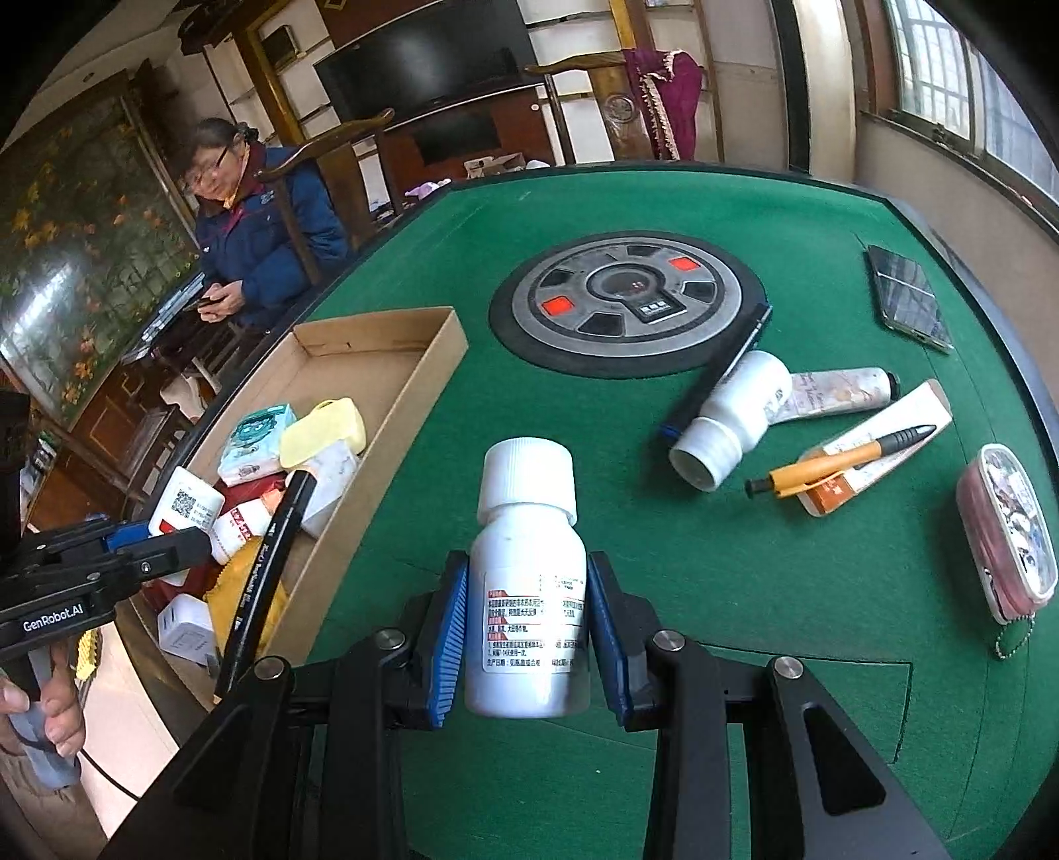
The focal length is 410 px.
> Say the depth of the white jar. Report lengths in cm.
The distance from the camera to the white jar comes out to 17.2 centimetres.
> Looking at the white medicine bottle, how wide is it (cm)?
The physical width of the white medicine bottle comes out to 3.1 centimetres.
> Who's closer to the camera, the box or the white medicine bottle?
Of the two, the box and the white medicine bottle, the one nearest the camera is the white medicine bottle.
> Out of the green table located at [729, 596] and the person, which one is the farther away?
Comparing how far the green table and the person are from the camera, the farther is the person.
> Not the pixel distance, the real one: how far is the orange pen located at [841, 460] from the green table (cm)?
The orange pen and the green table sit about 8.5 centimetres from each other.
